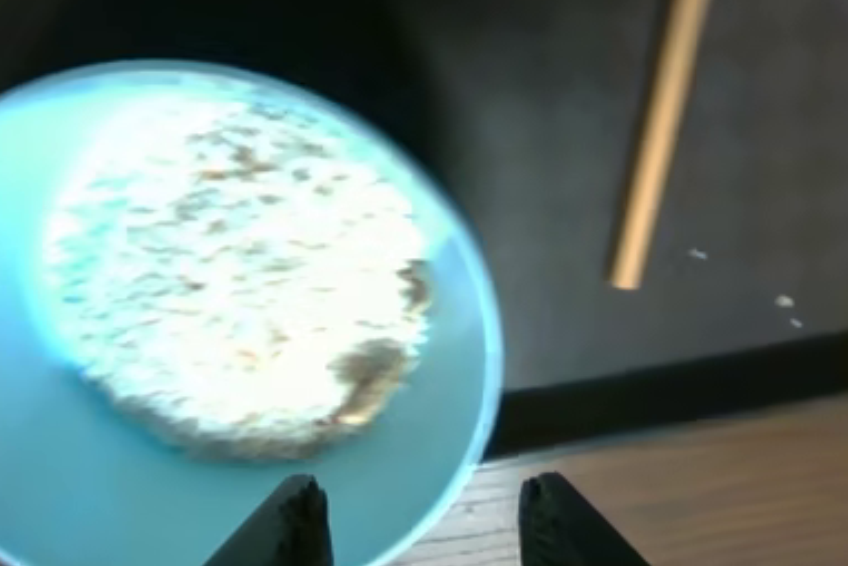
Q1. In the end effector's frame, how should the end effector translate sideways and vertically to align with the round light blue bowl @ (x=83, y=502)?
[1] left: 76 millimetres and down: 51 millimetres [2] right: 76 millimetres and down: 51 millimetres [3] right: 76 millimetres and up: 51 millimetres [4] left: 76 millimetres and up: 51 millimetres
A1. 1

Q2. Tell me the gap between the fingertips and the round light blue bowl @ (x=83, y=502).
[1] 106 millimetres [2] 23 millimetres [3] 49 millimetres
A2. 1

